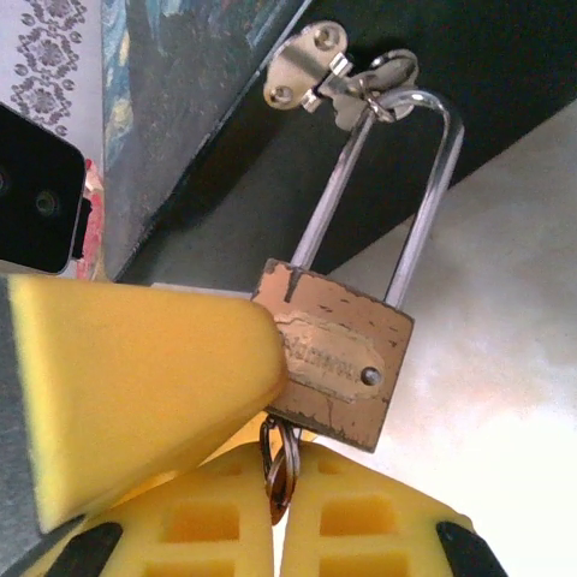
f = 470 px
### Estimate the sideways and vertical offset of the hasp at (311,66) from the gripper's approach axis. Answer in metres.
0.008 m to the right and 0.072 m up

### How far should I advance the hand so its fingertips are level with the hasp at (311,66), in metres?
~0.039 m

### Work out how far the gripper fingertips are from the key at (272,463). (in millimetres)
~13 mm

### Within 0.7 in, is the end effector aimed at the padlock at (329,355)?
No

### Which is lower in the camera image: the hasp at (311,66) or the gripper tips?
The gripper tips

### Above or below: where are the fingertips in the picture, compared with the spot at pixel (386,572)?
Above

